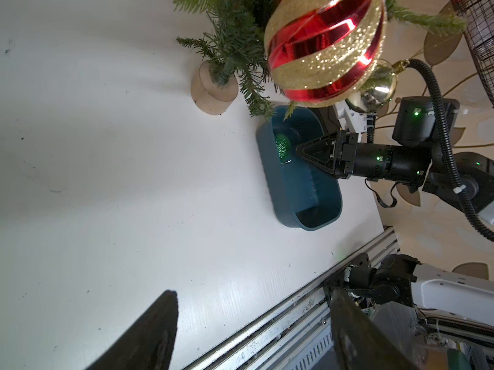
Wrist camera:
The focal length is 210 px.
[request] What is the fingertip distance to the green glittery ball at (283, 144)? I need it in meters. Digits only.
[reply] 0.418
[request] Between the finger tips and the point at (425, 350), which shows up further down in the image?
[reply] the point at (425, 350)
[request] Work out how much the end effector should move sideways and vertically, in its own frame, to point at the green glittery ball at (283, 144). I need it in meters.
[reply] 0.068 to the right; 0.052 down
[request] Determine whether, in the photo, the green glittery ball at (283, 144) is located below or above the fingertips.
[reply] above
